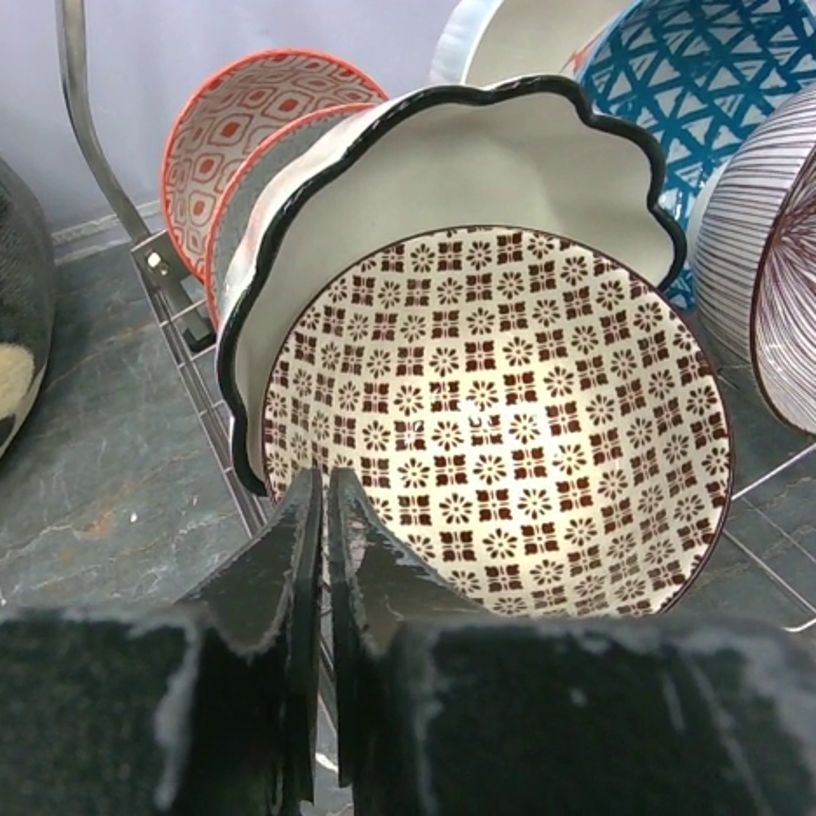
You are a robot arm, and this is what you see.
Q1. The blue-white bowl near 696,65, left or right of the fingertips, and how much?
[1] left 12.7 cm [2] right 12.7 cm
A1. [2]

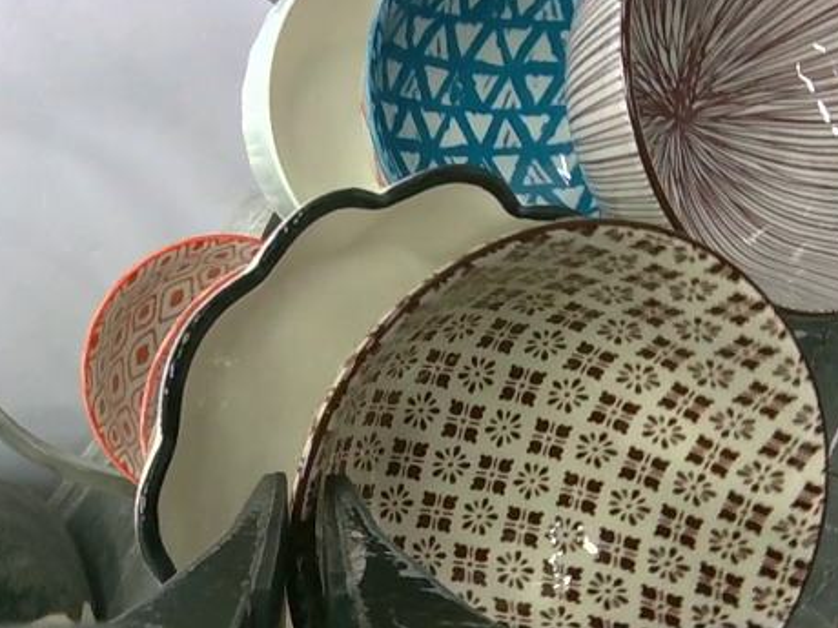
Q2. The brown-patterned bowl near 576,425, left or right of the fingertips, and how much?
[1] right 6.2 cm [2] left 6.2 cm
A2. [1]

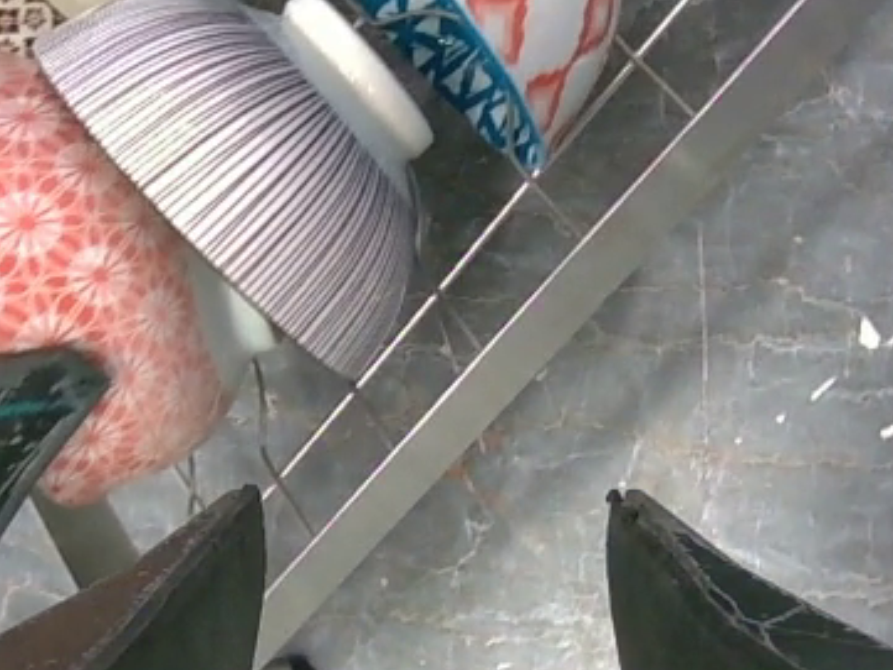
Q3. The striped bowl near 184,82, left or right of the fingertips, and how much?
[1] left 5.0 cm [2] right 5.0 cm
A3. [1]

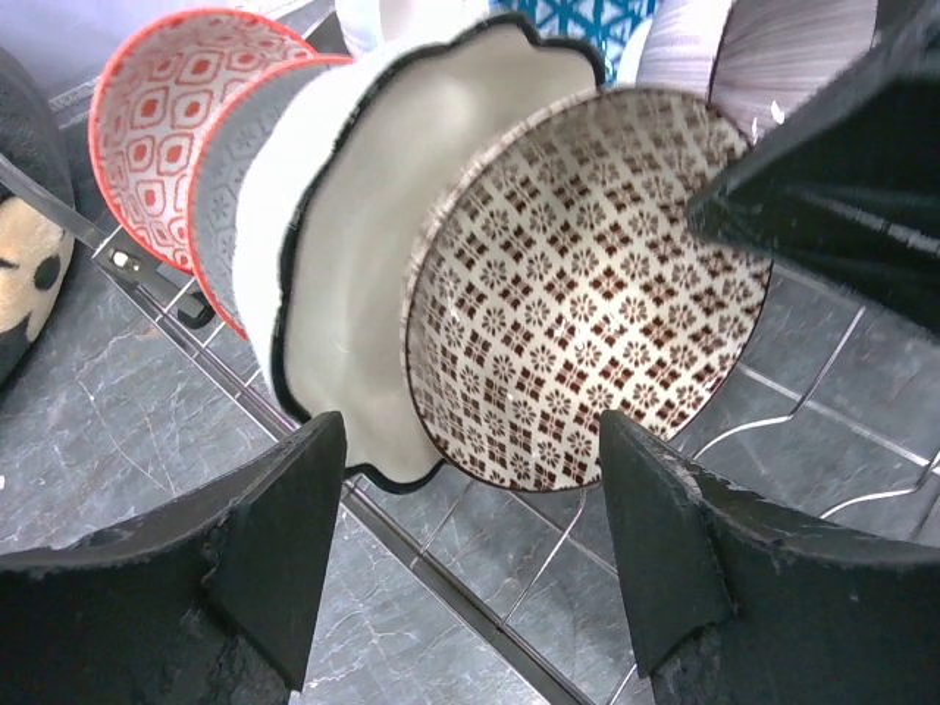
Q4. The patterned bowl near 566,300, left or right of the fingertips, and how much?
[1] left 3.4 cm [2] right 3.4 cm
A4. [2]

